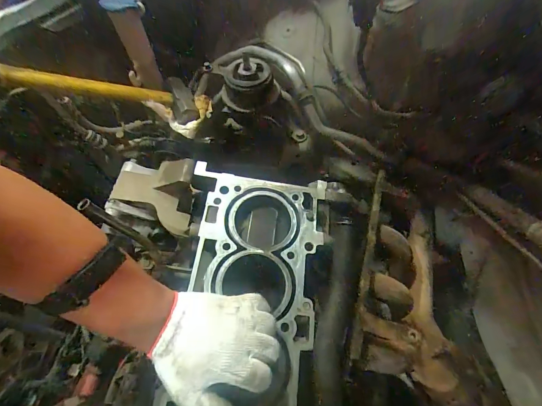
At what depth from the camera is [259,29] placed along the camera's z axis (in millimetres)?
551

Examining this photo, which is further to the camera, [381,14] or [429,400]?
[429,400]

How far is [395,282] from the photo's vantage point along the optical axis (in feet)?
1.416

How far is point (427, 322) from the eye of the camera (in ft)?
1.683

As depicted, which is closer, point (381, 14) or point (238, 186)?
point (381, 14)

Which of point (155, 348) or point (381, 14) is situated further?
point (381, 14)

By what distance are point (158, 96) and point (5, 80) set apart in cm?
19.8

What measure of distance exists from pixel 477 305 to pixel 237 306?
16.43 inches

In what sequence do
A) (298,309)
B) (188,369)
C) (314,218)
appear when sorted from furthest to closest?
(314,218) > (298,309) > (188,369)

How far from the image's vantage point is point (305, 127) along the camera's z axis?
0.539m

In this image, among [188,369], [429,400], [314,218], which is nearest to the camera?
[188,369]

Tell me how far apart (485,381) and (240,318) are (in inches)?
17.04

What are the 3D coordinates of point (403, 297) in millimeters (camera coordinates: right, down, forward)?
(198, 141, 434)

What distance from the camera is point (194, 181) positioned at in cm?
45.5

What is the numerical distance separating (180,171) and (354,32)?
329 millimetres

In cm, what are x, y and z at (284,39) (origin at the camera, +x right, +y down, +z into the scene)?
(2.5, -30.1, 53.1)

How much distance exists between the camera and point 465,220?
54.3 centimetres

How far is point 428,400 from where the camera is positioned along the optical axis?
50.6 cm

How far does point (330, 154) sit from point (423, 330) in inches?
14.21

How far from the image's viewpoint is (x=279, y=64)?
0.471 meters

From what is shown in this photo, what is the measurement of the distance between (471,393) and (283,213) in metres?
0.429

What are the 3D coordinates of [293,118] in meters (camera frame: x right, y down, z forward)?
(0.040, -0.151, 0.519)

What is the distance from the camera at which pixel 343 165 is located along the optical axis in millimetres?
610
